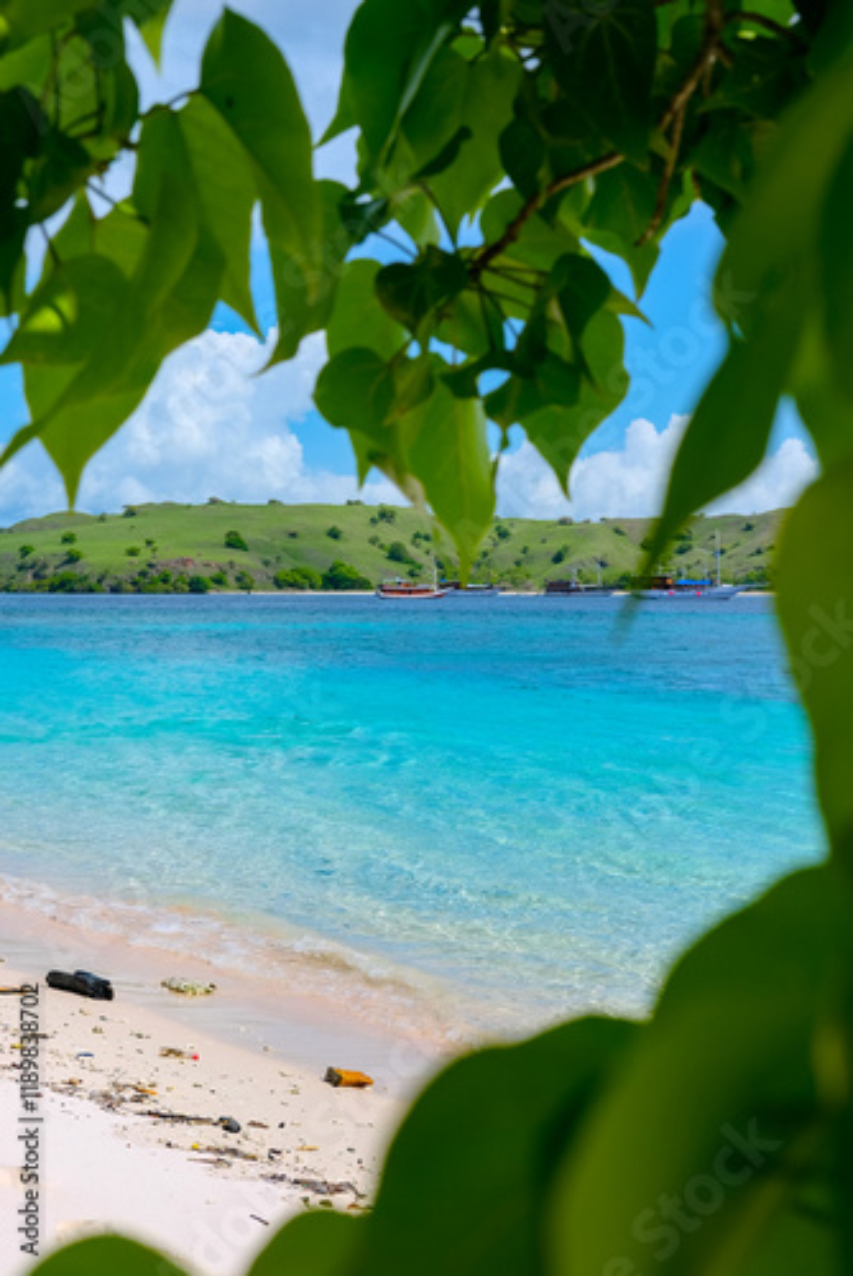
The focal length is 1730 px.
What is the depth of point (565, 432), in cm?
83.6
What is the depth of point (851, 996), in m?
0.373
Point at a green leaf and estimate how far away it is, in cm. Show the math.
Position in the image: (274, 167)
Edges: (236, 14), (312, 330)
Apparent span = sqrt((312 - 236)^2 + (330 - 14)^2) = 325 px
True span: about 11.3 cm
Depth = focal length * true span / apparent span = 1730 * 11.3 / 325 = 60.2 cm
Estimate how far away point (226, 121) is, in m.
0.601
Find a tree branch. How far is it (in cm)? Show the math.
Position in the image: (537, 205)
Edges: (471, 269), (619, 151)
Apparent span = sqrt((619 - 471)^2 + (269 - 151)^2) = 189 px
True span: about 8.5 cm
Depth = focal length * true span / apparent span = 1730 * 8.5 / 189 = 77.8 cm
